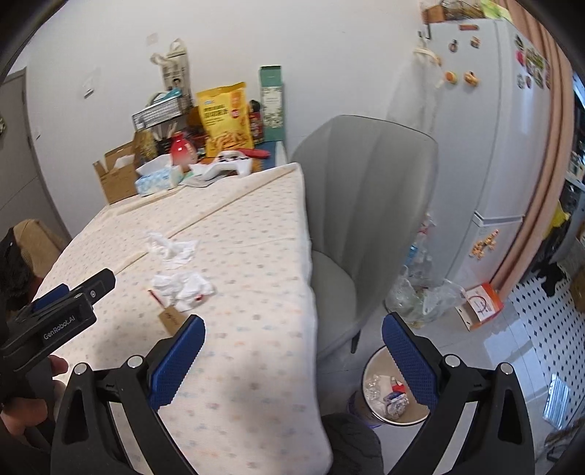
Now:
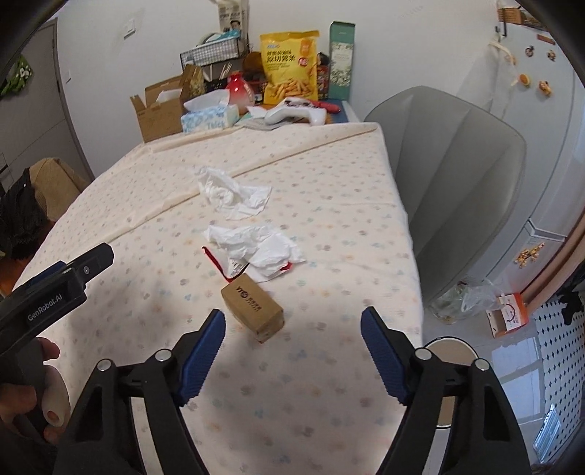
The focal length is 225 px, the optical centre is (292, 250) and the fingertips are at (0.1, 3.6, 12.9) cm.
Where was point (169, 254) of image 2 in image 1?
[131, 298]
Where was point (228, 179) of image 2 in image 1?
[165, 240]
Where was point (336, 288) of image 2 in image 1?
[236, 309]
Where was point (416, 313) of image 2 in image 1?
[298, 321]
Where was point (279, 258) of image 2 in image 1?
[193, 292]
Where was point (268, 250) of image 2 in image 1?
[187, 287]
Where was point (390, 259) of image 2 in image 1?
[280, 283]
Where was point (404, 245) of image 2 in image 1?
[295, 270]
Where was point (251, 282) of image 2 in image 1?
[175, 310]
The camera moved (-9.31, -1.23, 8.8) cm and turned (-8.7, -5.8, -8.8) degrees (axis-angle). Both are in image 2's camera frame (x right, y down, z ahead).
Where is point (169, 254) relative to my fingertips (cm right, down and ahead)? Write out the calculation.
Match in image 1: (131, 298)
Lens distortion: too large to triangulate
Estimated depth ≈ 23.8 cm
Right of the camera ≈ -14.5 cm
Down from the camera ≈ 0.4 cm
Offset = (right, down, depth) - fingertips = (-14.5, 0.4, 23.8) - (0.1, 3.6, 12.9) = (-14.6, -3.2, 10.9) cm
Between the fingers? no
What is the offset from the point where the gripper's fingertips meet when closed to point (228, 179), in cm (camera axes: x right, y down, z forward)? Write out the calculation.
Match in image 1: (165, 240)
Lens distortion: too large to triangulate
Estimated depth ≈ 26.0 cm
Right of the camera ≈ -7.8 cm
Down from the camera ≈ -8.8 cm
Offset = (right, down, depth) - fingertips = (-7.8, -8.8, 26.0) - (0.1, 3.6, 12.9) = (-7.9, -12.4, 13.1) cm
Between the fingers? no
